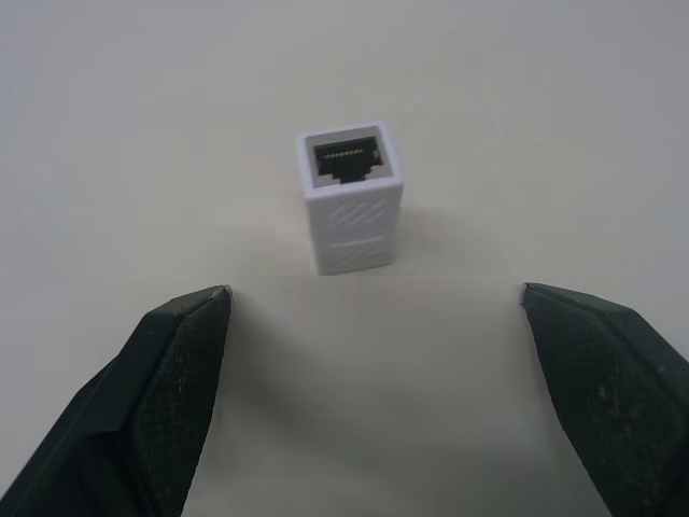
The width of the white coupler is 0.02 m.
